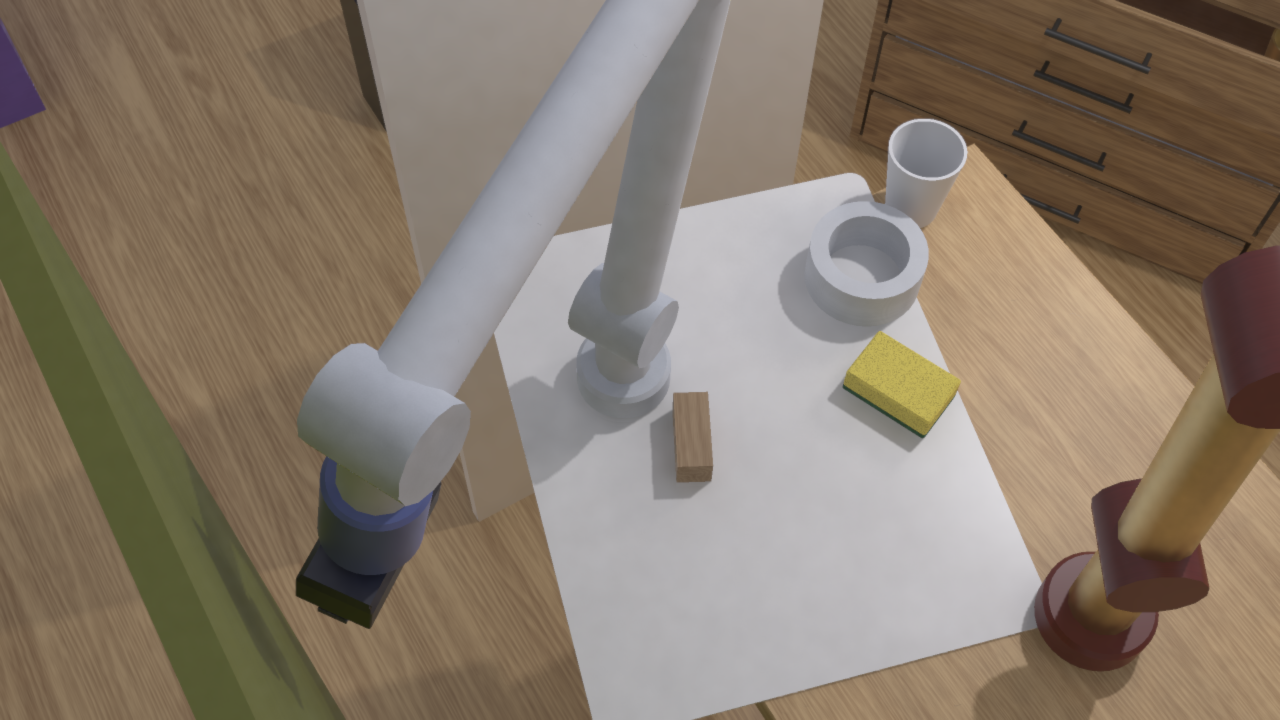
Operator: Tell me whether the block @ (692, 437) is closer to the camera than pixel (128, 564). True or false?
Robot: false
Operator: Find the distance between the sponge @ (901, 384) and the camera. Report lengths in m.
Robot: 1.26
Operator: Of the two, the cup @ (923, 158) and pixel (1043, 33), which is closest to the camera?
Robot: cup @ (923, 158)
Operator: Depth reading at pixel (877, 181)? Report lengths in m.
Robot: 2.54
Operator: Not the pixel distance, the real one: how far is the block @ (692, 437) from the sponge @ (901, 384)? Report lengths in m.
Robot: 0.20
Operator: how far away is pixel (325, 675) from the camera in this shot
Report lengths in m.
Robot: 2.08
